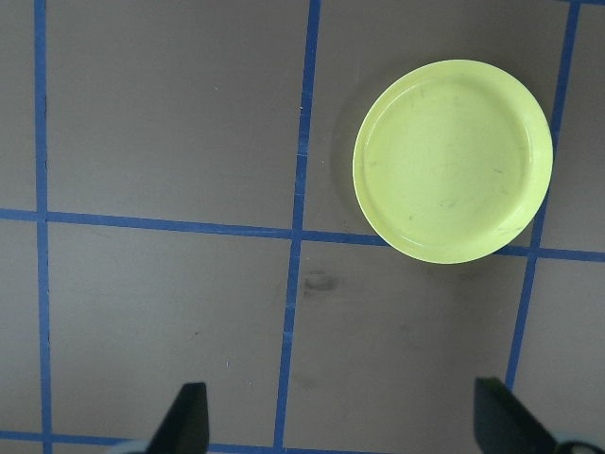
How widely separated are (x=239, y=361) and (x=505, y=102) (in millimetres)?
360

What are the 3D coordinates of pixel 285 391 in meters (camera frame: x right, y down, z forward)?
(-0.022, 0.172, 0.458)

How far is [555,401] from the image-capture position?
1.536ft

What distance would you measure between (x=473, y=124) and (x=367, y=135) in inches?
3.94

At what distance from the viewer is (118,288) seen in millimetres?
433

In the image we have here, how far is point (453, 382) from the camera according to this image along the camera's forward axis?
461 mm

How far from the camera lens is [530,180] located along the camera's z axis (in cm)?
41.3

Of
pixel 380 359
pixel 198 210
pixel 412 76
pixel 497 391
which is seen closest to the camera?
pixel 497 391

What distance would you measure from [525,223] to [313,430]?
0.994 ft

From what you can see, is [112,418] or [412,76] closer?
[412,76]

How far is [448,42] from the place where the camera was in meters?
0.397

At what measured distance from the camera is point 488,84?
1.300 ft

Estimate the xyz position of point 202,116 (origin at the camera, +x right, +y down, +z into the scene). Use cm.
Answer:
(-9.6, -10.1, 40.4)

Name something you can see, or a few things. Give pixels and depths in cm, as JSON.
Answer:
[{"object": "yellow plate", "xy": [454, 159], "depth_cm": 41.4}]

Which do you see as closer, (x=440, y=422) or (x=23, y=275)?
(x=23, y=275)

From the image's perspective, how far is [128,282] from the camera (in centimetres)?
43.2

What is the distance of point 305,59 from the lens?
1.302 ft

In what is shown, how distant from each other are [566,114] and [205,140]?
34.1 centimetres
